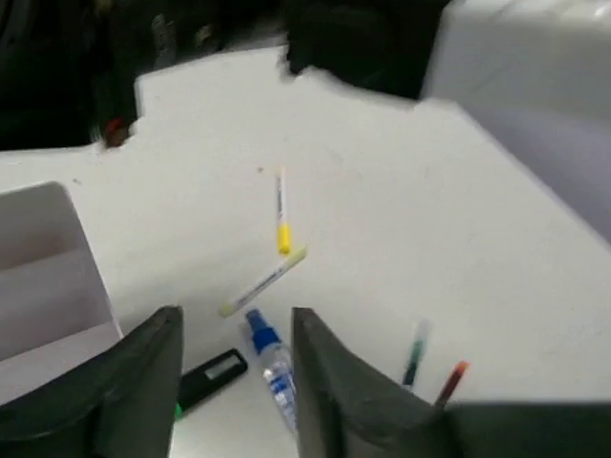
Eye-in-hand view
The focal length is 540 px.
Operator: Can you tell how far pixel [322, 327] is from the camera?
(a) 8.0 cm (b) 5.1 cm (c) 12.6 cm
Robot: (c)
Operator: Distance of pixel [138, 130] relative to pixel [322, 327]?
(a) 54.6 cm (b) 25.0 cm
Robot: (a)
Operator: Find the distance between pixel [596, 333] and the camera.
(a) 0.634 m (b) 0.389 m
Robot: (a)
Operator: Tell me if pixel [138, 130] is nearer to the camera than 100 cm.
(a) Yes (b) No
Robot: (a)
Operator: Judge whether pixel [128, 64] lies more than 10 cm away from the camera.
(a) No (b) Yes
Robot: (b)
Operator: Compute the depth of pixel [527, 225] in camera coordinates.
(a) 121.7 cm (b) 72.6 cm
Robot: (b)
